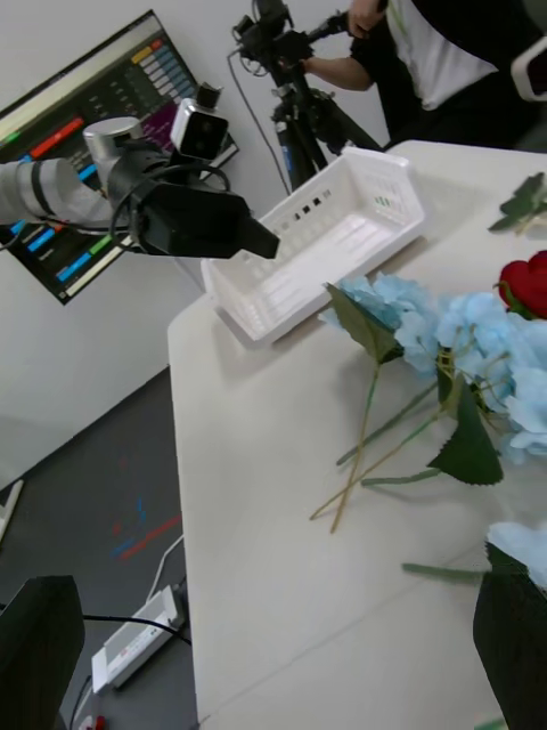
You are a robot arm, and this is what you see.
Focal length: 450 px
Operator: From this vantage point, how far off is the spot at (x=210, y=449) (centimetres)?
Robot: 66.2cm
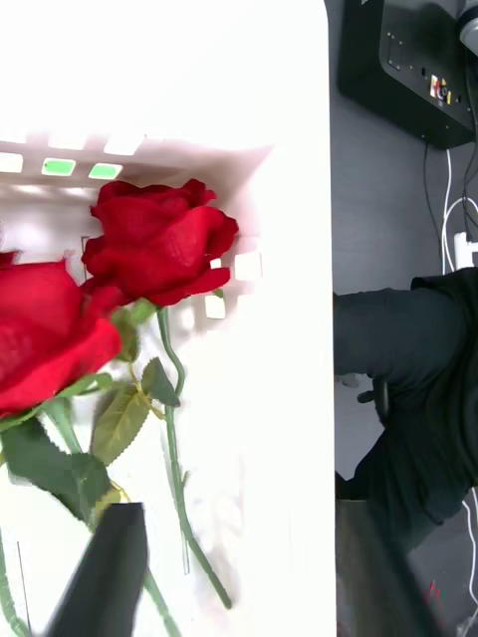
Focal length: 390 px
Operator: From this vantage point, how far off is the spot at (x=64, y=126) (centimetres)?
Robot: 17.0cm
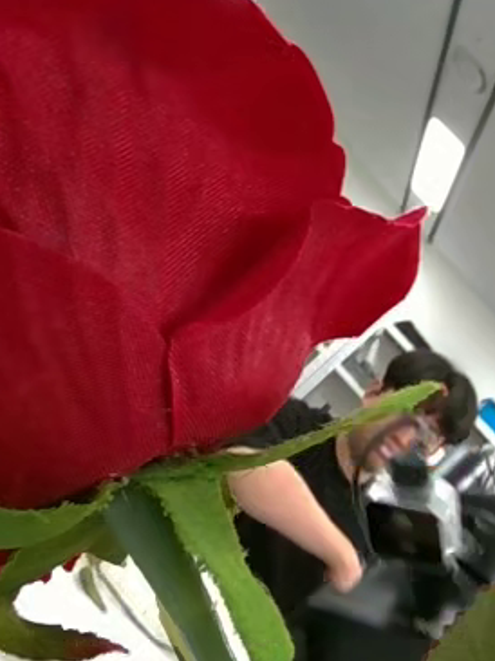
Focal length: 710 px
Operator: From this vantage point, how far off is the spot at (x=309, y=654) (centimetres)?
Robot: 35.3cm
